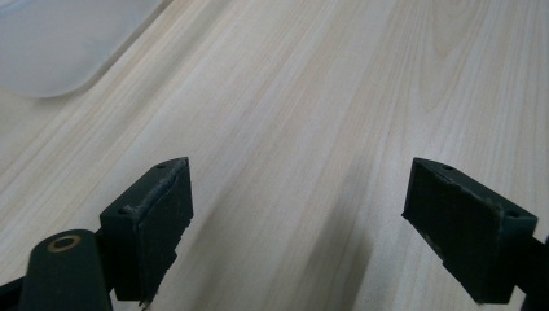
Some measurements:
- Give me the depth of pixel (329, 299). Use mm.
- Its depth is about 110 mm.
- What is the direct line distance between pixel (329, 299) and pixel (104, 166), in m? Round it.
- About 0.11 m, straight-line.
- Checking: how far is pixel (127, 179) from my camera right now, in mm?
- It's about 122 mm away.
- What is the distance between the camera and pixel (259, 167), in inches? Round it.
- Pixel (259, 167) sits about 5 in away.
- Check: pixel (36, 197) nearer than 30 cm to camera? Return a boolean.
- true
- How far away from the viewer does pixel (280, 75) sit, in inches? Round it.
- I'd say 6 in.
